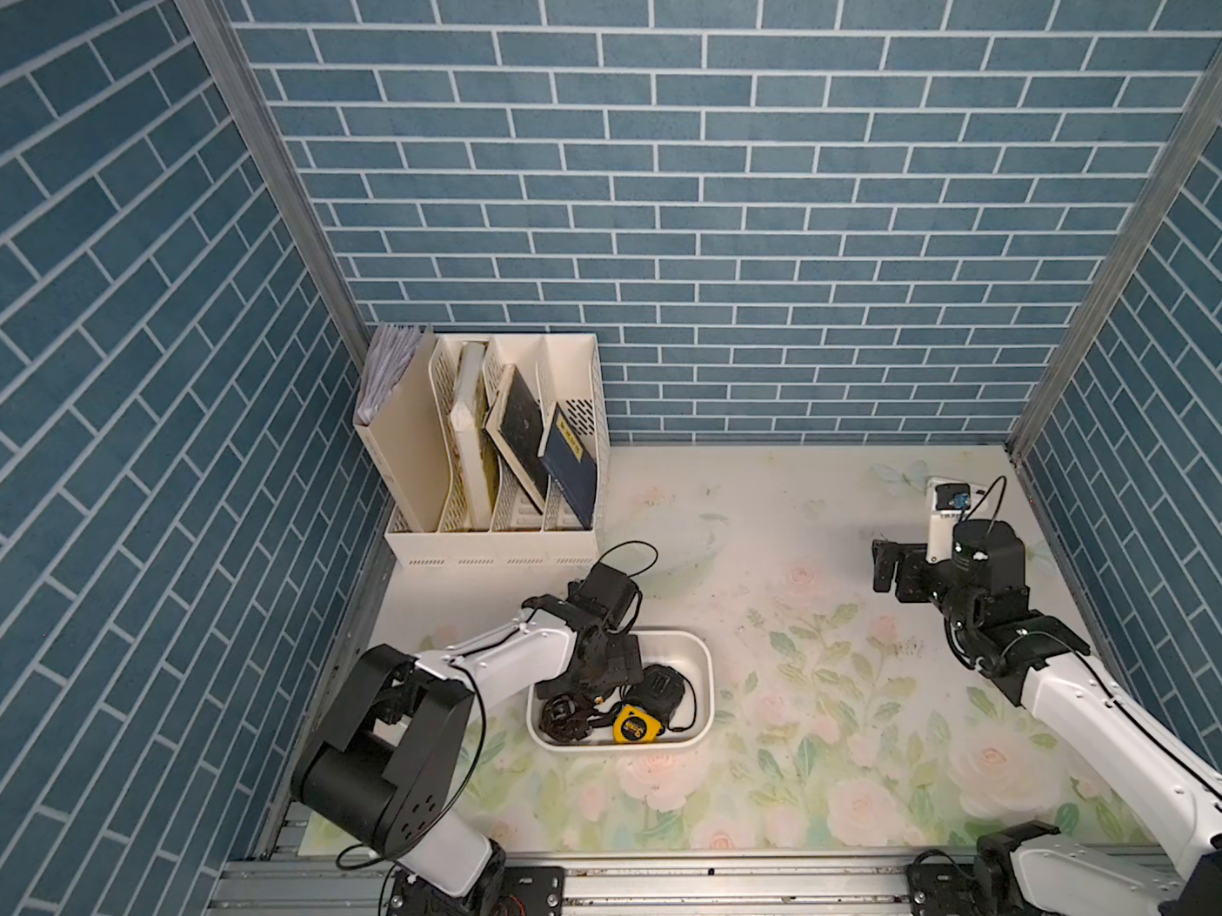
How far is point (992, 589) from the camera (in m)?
0.620
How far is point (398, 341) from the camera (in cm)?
95.7
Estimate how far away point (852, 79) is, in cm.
79.0
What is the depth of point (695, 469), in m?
1.208
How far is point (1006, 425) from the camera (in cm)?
124.7
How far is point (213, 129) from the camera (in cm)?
76.6
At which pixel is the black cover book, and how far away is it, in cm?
(515, 427), 100.9 cm
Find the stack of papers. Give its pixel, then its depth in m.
(393, 348), 0.944 m
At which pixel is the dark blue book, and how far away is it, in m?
(570, 462), 1.081 m
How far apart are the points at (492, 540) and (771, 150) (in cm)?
69.5
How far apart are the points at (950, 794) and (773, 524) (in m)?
0.486
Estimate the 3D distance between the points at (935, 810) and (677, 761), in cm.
33.8
